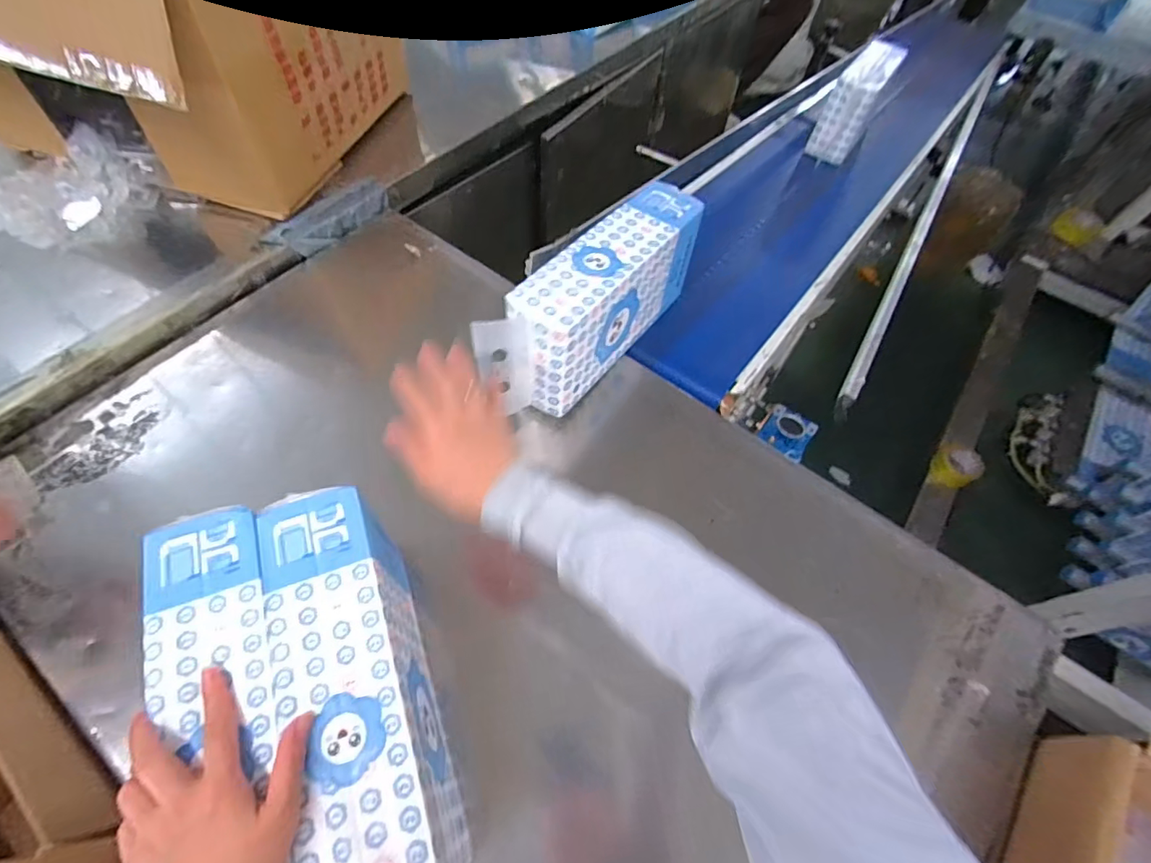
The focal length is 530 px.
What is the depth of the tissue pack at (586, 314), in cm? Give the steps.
Edge pixels: (493, 380), (703, 203)
Physical size: about 36.3 cm
Size in the image = sqrt((703 - 493)^2 + (380 - 203)^2) = 275 px
Distance from the camera = focal length * physical size / size in the image = 530 * 36.3 / 275 = 70.0 cm
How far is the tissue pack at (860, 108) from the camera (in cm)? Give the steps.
Edge pixels: (898, 45), (811, 157)
Physical size: about 31.4 cm
Size in the image = sqrt((898 - 811)^2 + (157 - 45)^2) = 142 px
Distance from the camera = focal length * physical size / size in the image = 530 * 31.4 / 142 = 117.2 cm
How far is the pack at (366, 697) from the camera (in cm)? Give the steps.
Edge pixels: (331, 487), (394, 862)
Physical size: about 33.3 cm
Size in the image = sqrt((394 - 331)^2 + (862 - 487)^2) = 380 px
Distance from the camera = focal length * physical size / size in the image = 530 * 33.3 / 380 = 46.4 cm
